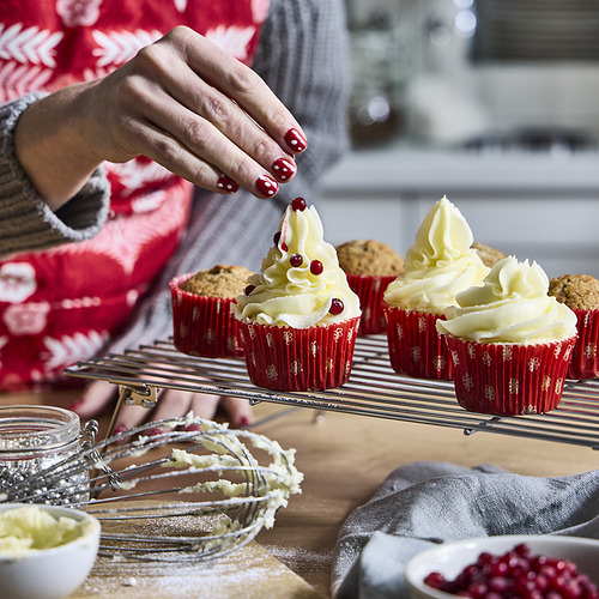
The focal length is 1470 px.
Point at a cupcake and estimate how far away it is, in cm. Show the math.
Position in the image: (300, 310)
Edge pixels: (297, 389), (300, 198)
Size in the image = √((300 - 297)² + (389 - 198)²) = 191 px
Real size ≈ 10.6 cm
Distance = focal length · real size / size in the image = 1470 · 10.6 / 191 = 81.6 cm
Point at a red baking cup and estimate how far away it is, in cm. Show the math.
Position in the image: (509, 375)
Edge pixels: (454, 375), (566, 374)
Size in the image = √((566 - 454)² + (375 - 374)²) = 112 px
Real size ≈ 5.8 cm
Distance = focal length · real size / size in the image = 1470 · 5.8 / 112 = 76.1 cm
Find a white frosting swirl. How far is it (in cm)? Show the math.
Position in the image: (509, 308)
Edge pixels: (445, 312), (569, 308)
Size in the image = √((569 - 445)² + (312 - 308)²) = 124 px
Real size ≈ 6.5 cm
Distance = focal length · real size / size in the image = 1470 · 6.5 / 124 = 77.1 cm
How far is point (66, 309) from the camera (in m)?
0.989
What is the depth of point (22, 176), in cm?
83.7
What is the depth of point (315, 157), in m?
1.118
